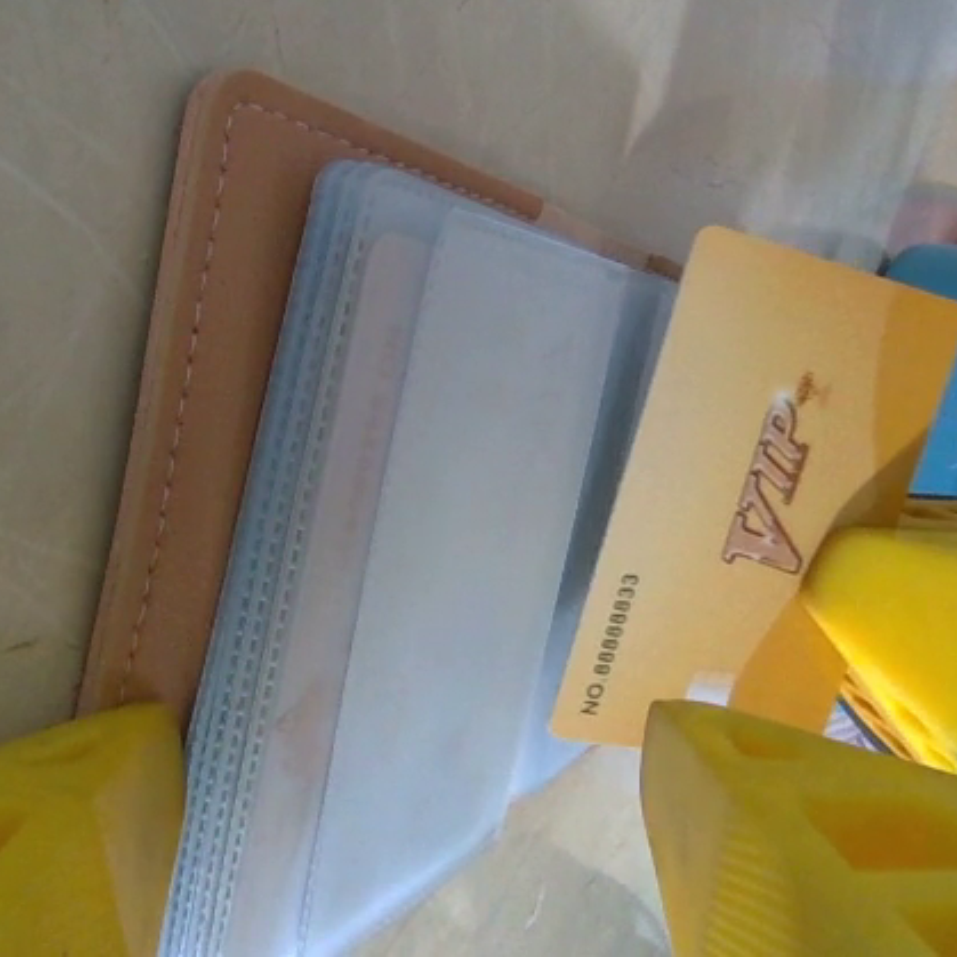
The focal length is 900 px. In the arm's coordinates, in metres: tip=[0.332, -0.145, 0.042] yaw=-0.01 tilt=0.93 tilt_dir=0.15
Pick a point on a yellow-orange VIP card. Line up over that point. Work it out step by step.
Yellow-orange VIP card: pixel (805, 368)
Where the gripper would land: (325, 709)
Offset right in the image ≈ 0.086 m
Offset up in the image ≈ 0.024 m
Image right, in the arm's axes = (cos(yaw), sin(yaw)) = (cos(-0.01), sin(-0.01)) = (1.000, -0.010)
Image up, in the arm's axes = (-sin(yaw), cos(yaw)) = (0.010, 1.000)
Move = offset right · image right + offset up · image up = 0.086 · (1.000, -0.010) + 0.024 · (0.010, 1.000) = (0.086, 0.023) m
New position = tip + move = (0.332, -0.145) + (0.086, 0.023) = (0.418, -0.122) m
Length of the move = √(0.086² + 0.023²) = 0.089 m
Already lined up (within 0.02 m)? 0.089 ≥ 0.02, so no
